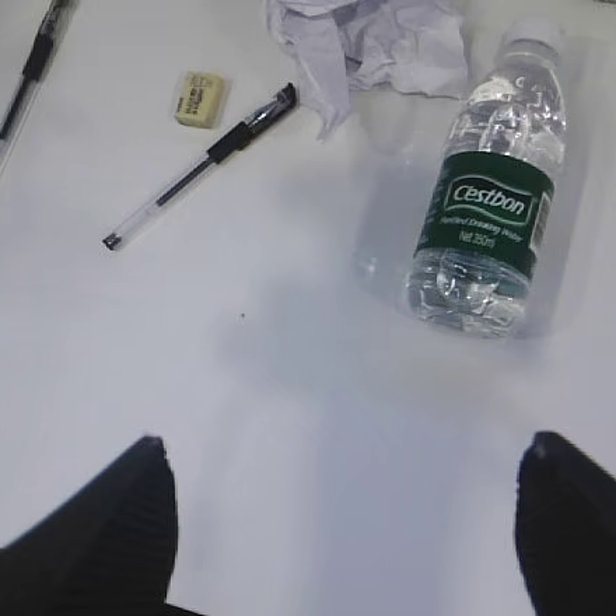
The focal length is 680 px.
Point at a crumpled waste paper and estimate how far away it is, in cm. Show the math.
Pixel: (367, 48)
Edge pixels: (296, 69), (468, 69)
Size in pixels = 468 - 296 = 172 px
Physical size ~ 10.1 cm
Distance from the camera = focal length * physical size / size in pixels = 680 * 10.1 / 172 = 39.9 cm
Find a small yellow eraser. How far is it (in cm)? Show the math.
Pixel: (198, 98)
Edge pixels: (194, 126), (208, 73)
Size in pixels = sqrt((208 - 194)**2 + (126 - 73)**2) = 55 px
Physical size ~ 3.5 cm
Distance from the camera = focal length * physical size / size in pixels = 680 * 3.5 / 55 = 43.3 cm
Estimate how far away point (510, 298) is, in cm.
33.1
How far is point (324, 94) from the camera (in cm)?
39.2
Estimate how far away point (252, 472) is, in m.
0.373
